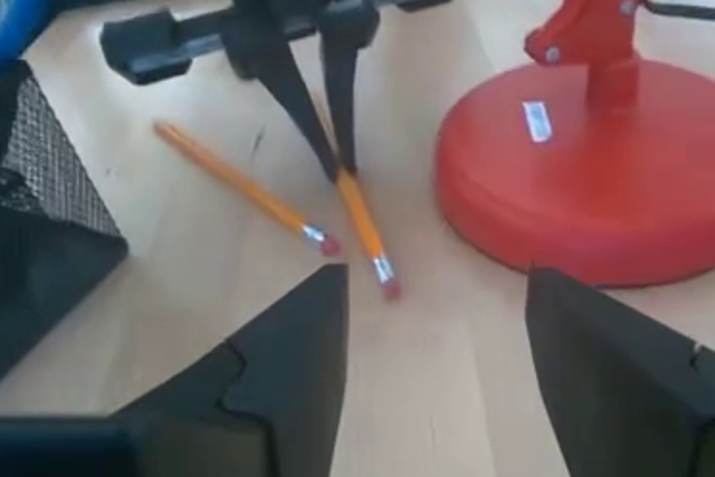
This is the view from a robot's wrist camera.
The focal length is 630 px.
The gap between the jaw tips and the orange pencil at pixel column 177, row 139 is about 30 centimeters.
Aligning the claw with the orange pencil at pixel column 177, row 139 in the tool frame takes 13 centimeters to the left and 4 centimeters down.
